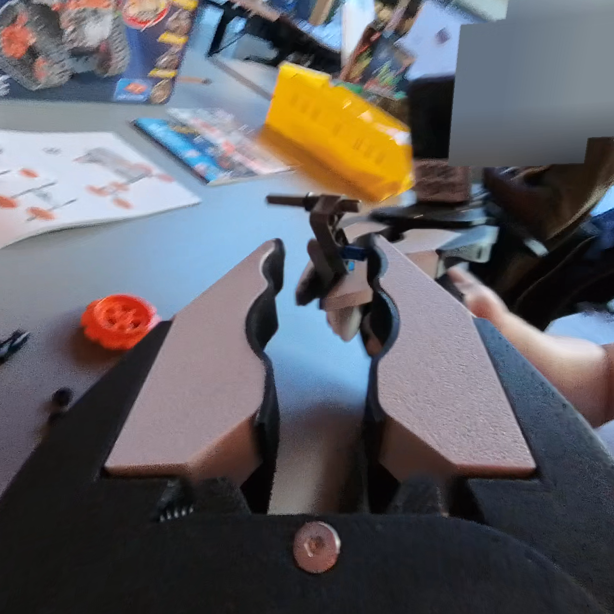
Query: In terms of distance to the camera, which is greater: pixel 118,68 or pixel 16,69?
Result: Pixel 118,68.
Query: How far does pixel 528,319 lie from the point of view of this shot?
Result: 122.5 centimetres.
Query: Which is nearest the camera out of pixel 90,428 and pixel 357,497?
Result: Pixel 90,428.
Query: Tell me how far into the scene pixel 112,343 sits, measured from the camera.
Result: 21.9 centimetres.
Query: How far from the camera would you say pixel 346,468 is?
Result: 24.2 centimetres.
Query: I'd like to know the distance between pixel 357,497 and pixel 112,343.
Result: 15.6 centimetres.
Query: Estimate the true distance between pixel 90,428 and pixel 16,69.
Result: 42.2 centimetres.
